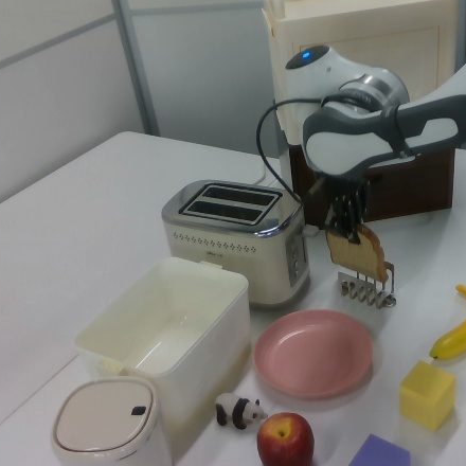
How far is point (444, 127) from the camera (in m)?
0.744
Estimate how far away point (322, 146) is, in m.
0.826
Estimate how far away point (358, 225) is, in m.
1.108
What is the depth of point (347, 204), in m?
1.048
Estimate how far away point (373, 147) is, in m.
0.801
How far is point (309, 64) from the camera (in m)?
0.887
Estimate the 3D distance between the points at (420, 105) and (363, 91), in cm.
12.4
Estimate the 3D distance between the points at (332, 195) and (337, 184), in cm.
2.5
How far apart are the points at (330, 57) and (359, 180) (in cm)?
21.6
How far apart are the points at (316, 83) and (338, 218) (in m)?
0.270
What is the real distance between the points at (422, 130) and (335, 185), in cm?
27.4
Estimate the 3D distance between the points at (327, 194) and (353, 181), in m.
0.046
